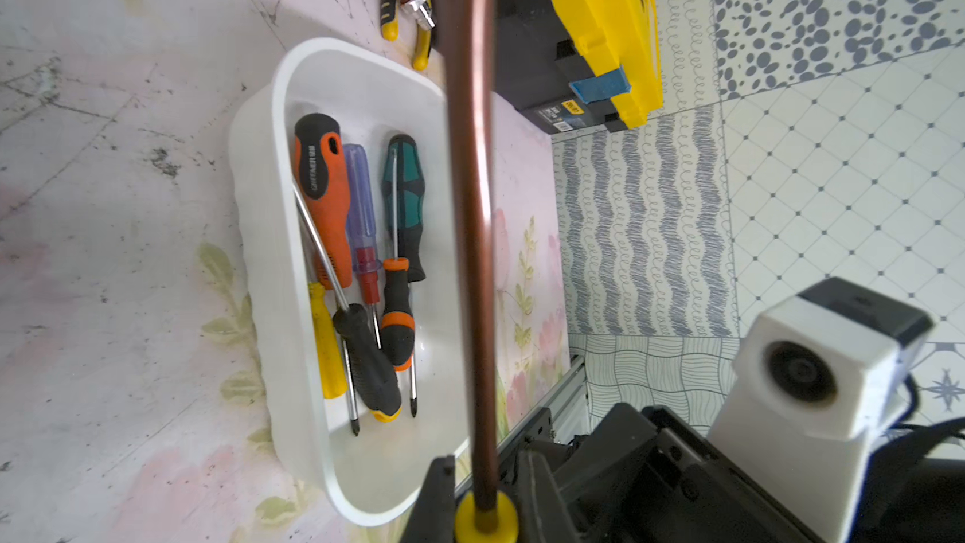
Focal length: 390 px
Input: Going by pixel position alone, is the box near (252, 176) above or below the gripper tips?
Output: above
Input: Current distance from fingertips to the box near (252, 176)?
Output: 175 mm
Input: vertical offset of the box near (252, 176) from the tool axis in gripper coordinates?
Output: up: 36 mm
